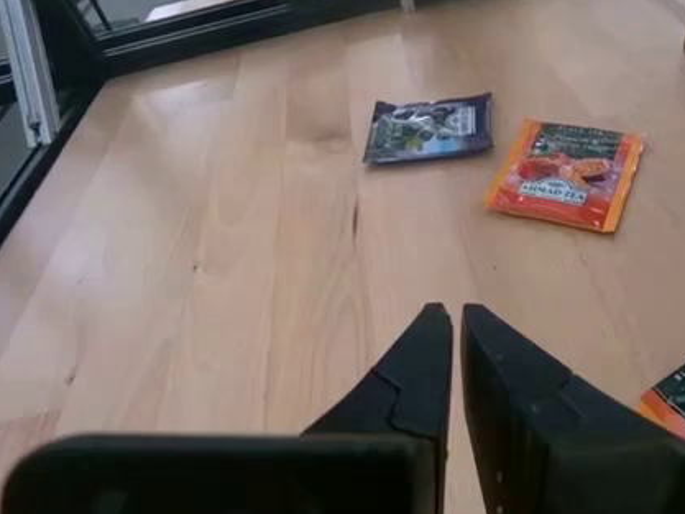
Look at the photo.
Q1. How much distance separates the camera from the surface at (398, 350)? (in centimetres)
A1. Approximately 8.5 cm

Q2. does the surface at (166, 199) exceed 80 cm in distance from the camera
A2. Nope

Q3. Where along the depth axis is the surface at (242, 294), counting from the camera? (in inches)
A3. Approximately 10.5 in

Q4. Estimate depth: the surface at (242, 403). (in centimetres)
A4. Approximately 22.0 cm

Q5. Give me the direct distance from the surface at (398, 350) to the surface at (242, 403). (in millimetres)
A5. Approximately 151 mm

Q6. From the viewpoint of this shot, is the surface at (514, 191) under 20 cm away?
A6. Nope

